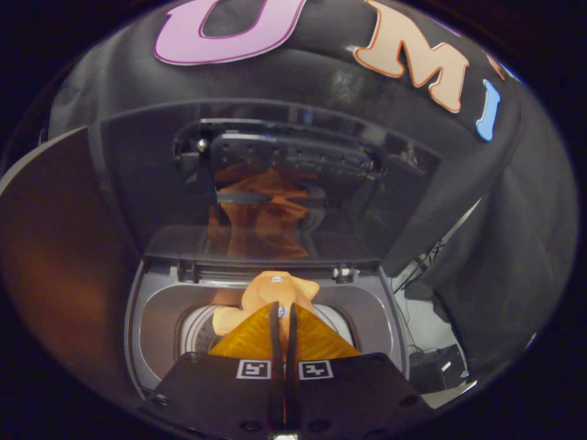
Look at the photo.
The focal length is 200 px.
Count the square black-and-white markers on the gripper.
Two
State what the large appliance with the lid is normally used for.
Washing clothes
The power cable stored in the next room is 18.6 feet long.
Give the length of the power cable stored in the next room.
18.6 feet
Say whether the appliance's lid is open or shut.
Open
The point at (367,293) is how far from the camera? Don't use digits.
Eleven inches.
